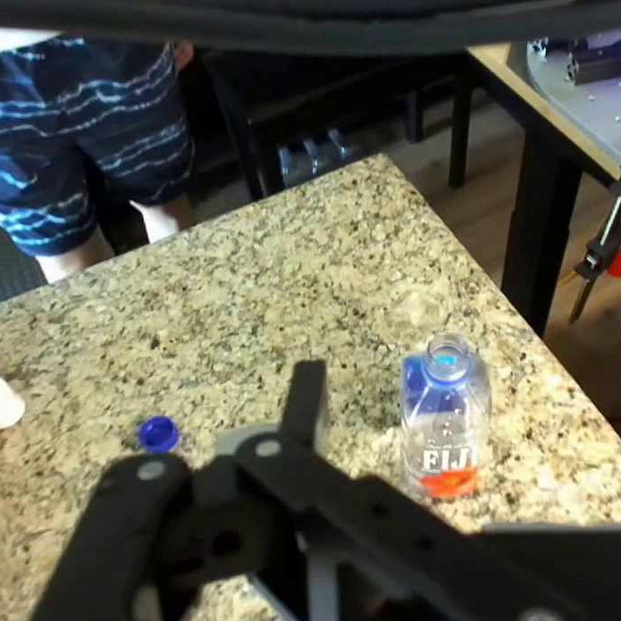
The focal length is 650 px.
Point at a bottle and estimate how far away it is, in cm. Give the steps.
Location: (443, 400)
Edge pixels: (402, 415), (490, 415)
Size in pixels = 490 − 402 = 88 px
Actual size ≈ 6.1 cm
Distance from the camera = focal length × actual size ÷ size in pixels = 650 × 6.1 ÷ 88 = 45.1 cm
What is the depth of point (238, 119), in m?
1.46
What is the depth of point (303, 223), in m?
0.72
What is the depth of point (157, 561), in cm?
9.0
